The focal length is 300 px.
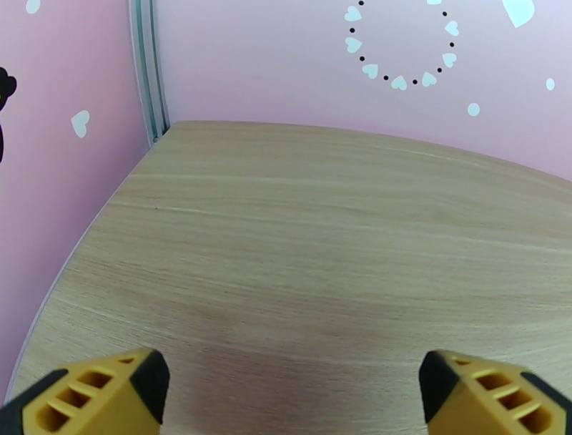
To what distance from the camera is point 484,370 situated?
70 mm

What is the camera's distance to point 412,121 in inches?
15.94

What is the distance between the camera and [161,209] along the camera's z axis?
28.8 centimetres

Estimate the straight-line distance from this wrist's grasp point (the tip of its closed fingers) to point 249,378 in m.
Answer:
0.10

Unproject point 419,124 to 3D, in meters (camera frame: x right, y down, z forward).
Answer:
(0.198, -0.149, 0.407)

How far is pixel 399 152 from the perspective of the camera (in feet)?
1.25

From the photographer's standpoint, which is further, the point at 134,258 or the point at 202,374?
the point at 134,258

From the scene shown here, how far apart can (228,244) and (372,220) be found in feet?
0.45

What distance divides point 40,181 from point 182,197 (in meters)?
0.17

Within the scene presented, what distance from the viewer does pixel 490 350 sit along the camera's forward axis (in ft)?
0.58

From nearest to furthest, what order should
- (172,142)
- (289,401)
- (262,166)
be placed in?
(289,401) < (262,166) < (172,142)

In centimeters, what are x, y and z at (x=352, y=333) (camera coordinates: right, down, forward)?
(4.5, 7.6, 19.9)

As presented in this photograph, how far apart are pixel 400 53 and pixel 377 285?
312mm

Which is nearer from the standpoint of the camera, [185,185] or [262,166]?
[185,185]

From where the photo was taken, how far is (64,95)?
0.801ft

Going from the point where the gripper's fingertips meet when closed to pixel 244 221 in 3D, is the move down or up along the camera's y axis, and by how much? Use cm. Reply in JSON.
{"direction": "up", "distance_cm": 5.0}

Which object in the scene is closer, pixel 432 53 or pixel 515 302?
pixel 515 302

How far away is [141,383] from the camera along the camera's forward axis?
2.85 inches

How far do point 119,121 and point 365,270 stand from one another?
1.232 ft

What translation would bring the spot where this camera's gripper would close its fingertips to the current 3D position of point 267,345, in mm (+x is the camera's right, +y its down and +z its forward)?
(-16, 34, 102)

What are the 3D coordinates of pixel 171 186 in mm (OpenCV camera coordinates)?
(-129, -41, 316)

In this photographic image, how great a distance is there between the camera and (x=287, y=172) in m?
0.34

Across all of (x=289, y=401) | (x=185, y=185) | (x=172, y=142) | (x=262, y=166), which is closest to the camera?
(x=289, y=401)

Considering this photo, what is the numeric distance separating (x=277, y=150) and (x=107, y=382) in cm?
33.4

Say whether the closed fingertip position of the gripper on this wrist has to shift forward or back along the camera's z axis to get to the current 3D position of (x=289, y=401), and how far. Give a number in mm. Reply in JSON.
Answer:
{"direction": "forward", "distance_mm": 73}

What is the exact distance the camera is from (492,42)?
289 mm

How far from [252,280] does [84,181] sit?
0.861ft
